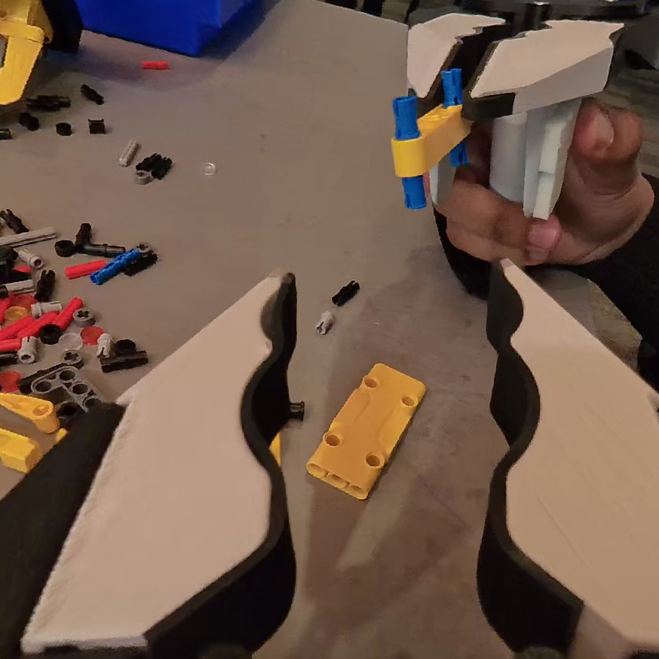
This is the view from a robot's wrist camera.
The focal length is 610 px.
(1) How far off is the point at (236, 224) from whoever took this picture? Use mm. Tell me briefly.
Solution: 312mm from the camera.
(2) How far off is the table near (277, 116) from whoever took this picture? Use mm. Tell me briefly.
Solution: 403mm from the camera.
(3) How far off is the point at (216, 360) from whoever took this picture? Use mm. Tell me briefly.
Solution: 105mm from the camera.
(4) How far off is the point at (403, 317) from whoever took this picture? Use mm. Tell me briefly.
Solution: 278mm from the camera.
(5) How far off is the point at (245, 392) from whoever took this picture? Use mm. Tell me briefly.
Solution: 97mm from the camera.
